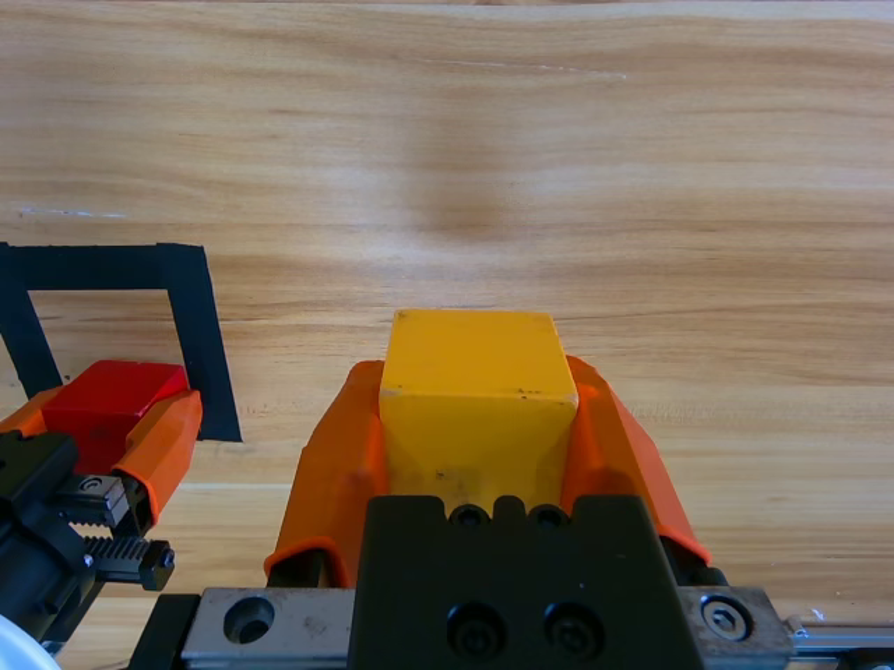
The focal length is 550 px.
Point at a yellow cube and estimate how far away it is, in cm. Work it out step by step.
Pixel: (479, 394)
Opposite edges: (380, 410), (576, 410)
Apparent size = 576 − 380 = 196 px
Actual size ≈ 4.1 cm
Depth = focal length × actual size ÷ apparent size = 550 × 4.1 ÷ 196 = 11.5 cm
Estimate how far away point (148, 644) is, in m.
0.07
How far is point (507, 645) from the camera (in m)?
0.06
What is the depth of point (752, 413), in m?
0.27
